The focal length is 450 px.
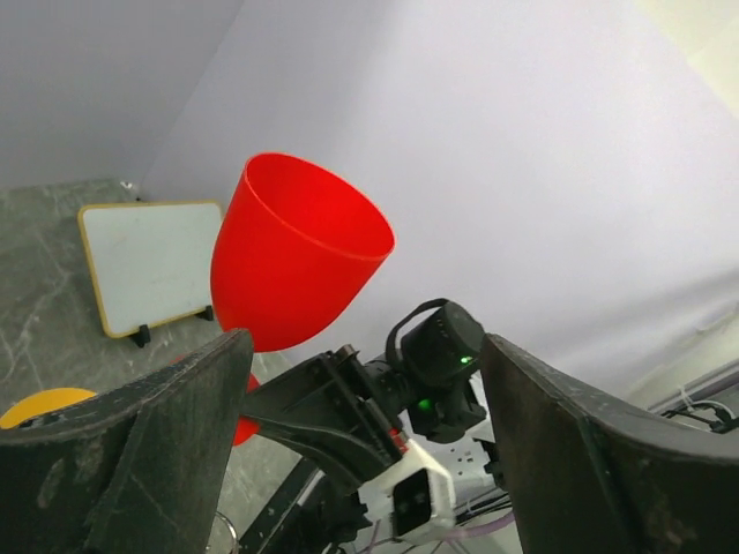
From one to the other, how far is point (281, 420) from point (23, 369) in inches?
20.62

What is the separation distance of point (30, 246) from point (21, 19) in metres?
0.35

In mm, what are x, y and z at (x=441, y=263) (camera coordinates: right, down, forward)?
(137, -31, 849)

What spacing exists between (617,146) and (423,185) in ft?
1.03

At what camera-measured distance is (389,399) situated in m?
0.37

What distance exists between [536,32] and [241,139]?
567 mm

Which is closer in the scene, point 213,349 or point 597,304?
point 213,349

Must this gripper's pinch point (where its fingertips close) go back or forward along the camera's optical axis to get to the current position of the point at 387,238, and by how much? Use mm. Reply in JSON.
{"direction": "forward", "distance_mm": 96}

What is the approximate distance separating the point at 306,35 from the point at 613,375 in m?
0.82

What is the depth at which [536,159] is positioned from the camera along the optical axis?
740 millimetres

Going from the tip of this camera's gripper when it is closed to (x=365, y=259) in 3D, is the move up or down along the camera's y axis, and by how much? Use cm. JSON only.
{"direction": "up", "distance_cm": 2.8}

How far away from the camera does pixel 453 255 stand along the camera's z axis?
2.746 ft

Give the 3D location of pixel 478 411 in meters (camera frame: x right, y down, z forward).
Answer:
(0.109, 0.130, 0.448)

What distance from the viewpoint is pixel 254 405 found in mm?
300

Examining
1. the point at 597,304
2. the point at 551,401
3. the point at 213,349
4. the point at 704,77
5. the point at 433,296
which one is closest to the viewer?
the point at 551,401

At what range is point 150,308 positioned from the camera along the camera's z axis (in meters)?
0.77

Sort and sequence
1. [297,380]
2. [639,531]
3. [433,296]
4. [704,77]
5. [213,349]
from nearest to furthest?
[639,531] < [213,349] < [297,380] < [704,77] < [433,296]

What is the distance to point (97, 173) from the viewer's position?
0.92 m

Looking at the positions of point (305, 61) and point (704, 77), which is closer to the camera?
point (704, 77)

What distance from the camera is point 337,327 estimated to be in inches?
37.86

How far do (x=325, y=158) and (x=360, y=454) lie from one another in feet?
2.12

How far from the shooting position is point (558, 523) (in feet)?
0.27

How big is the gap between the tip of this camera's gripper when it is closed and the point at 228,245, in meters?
0.10

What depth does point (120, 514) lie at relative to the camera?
72mm

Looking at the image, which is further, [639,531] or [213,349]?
[213,349]

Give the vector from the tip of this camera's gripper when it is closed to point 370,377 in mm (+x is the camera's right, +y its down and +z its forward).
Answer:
(0, 59, 209)

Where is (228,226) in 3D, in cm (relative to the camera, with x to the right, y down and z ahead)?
(-6.5, -2.5, 20.9)
